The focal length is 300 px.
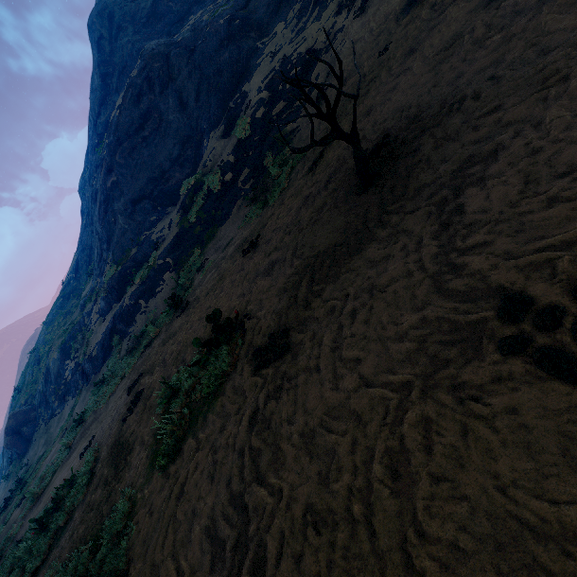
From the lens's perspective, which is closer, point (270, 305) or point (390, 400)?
point (390, 400)

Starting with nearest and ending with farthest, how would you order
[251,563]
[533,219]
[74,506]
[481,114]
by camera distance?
[533,219], [251,563], [481,114], [74,506]

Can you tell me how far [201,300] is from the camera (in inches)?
375

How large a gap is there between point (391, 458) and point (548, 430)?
2.91ft

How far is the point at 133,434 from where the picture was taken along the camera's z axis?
6.84 metres

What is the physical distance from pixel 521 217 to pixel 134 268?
68.6 feet

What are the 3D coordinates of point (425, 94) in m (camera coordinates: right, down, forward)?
(2.27, -3.23, 4.94)

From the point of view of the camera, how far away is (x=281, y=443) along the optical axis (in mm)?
2898

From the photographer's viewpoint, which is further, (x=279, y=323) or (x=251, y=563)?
(x=279, y=323)

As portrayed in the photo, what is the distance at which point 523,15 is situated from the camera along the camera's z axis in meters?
3.88

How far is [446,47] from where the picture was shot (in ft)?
17.0

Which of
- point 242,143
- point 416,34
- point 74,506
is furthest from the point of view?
point 242,143

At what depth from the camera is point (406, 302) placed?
2.66 m

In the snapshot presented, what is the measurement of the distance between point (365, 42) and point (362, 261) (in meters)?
8.92

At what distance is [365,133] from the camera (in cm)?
618

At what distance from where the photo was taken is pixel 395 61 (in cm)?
677

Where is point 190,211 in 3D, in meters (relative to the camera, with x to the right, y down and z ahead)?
(-5.05, -4.01, 15.60)

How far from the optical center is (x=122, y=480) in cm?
570

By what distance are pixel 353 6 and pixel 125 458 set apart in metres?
14.8

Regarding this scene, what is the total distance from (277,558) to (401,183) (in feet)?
13.1

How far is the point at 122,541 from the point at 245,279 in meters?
4.79

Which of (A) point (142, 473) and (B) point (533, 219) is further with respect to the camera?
(A) point (142, 473)

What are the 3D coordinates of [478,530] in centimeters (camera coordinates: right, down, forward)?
(91, 115, 146)
